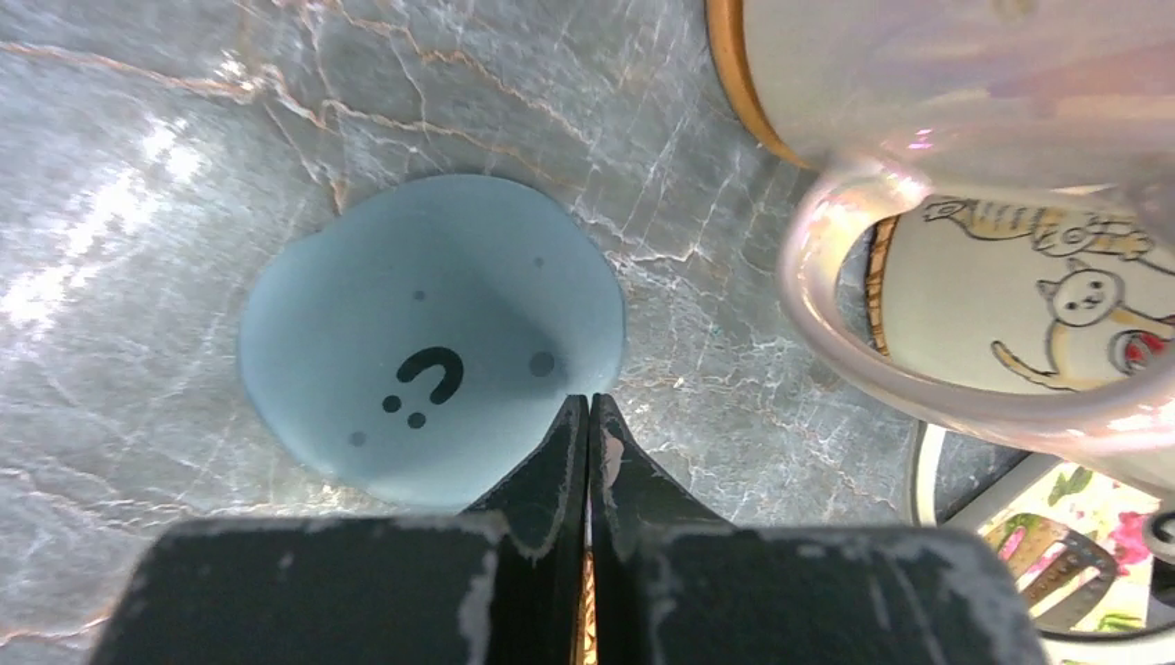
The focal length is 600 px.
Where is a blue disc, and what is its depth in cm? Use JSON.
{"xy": [434, 317], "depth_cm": 14.0}
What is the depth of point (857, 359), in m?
0.12
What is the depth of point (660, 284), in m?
0.16
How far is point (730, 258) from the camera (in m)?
0.17
